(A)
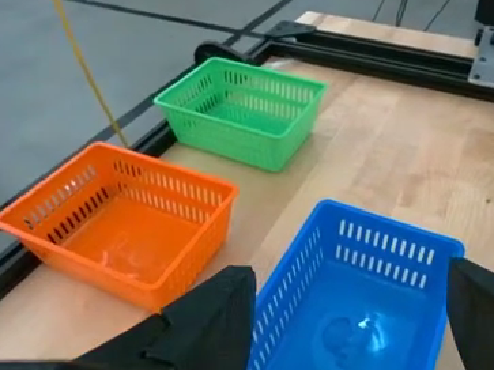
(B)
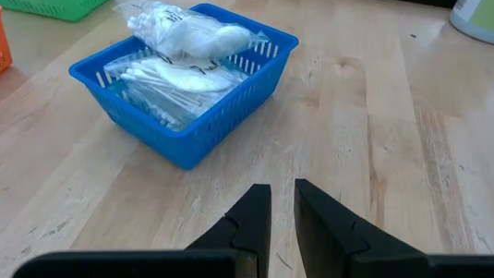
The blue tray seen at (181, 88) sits twenty-one centimetres from the camera.
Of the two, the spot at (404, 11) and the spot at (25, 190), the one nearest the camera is the spot at (25, 190).
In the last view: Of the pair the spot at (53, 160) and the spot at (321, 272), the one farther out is the spot at (53, 160).
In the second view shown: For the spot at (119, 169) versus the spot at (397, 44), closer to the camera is the spot at (119, 169).
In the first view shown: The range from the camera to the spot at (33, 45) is two hundred seventy-six centimetres.
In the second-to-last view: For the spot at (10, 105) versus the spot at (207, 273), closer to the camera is the spot at (207, 273).
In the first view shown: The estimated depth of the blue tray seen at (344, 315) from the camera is thirty-two centimetres.
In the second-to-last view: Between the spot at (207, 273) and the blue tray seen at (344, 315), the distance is twelve centimetres.
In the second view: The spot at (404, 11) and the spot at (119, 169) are forty-five centimetres apart.
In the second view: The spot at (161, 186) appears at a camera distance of twenty-two centimetres.
